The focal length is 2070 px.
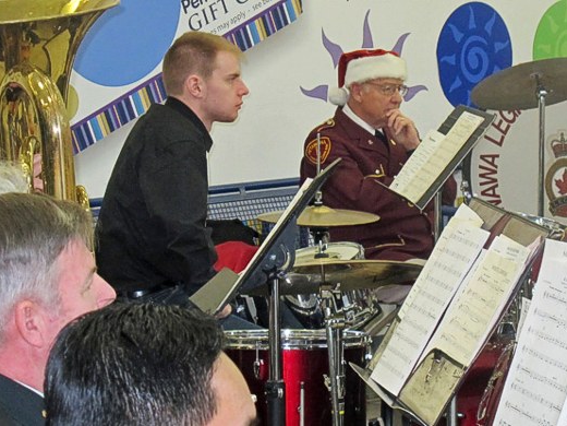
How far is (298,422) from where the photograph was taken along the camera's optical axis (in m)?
6.09

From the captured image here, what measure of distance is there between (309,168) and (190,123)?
2.06m

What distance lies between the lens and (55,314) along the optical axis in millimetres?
3350

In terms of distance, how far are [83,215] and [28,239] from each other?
0.91 feet

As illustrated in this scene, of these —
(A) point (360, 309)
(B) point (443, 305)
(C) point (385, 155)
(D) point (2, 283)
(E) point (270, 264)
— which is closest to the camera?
(D) point (2, 283)

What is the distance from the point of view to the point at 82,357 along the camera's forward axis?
220 centimetres

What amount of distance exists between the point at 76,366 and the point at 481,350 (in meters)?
1.95

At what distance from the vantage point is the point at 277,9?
951 centimetres

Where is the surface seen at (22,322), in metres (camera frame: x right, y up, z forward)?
(-0.41, -0.17, 3.28)

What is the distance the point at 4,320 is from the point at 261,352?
109 inches

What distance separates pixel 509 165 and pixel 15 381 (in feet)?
23.5

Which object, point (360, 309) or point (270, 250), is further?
point (360, 309)

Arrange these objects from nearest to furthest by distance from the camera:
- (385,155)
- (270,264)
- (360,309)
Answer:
(270,264), (360,309), (385,155)

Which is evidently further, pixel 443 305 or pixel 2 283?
pixel 443 305

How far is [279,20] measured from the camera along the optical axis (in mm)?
9536

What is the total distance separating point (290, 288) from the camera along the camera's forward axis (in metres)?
6.40

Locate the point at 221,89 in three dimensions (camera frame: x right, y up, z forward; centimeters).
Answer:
(-22, 43, 724)

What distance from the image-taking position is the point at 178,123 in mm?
6847

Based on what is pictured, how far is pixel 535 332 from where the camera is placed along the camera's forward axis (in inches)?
144

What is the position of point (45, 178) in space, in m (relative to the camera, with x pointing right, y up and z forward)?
(-0.62, 0.09, 5.43)

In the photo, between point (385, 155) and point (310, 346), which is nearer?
point (310, 346)

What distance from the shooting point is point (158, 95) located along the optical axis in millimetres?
9174

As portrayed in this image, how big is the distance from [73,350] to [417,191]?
10.4 feet
